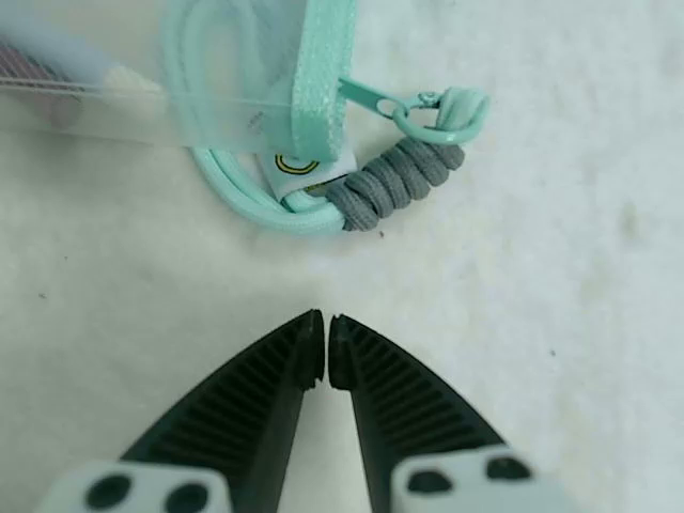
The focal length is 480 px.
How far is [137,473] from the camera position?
0.073 meters

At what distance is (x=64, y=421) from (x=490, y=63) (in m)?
0.166

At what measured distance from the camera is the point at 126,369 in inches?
5.58

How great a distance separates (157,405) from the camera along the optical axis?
141 mm

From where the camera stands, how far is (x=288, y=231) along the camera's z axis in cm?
14.4

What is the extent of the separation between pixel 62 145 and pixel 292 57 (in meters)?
0.076

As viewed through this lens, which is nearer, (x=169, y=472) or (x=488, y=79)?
(x=169, y=472)

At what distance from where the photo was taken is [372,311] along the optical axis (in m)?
0.142

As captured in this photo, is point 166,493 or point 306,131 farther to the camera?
point 306,131

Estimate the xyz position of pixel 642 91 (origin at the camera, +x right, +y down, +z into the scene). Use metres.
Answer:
(0.088, -0.050, 0.147)

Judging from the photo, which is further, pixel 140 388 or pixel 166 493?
pixel 140 388

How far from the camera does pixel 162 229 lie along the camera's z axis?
14.5 centimetres

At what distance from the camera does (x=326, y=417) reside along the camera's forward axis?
14.0 centimetres

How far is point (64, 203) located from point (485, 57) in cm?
13.6

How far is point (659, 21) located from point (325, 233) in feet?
0.404

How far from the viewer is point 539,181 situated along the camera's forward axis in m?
0.145

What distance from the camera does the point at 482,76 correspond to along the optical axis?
0.487ft

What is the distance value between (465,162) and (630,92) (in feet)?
0.177

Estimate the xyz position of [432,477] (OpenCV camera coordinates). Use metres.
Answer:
(0.012, 0.034, 0.075)

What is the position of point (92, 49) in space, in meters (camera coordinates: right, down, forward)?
(-0.082, -0.065, 0.151)

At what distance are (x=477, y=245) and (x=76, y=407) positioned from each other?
0.416 ft
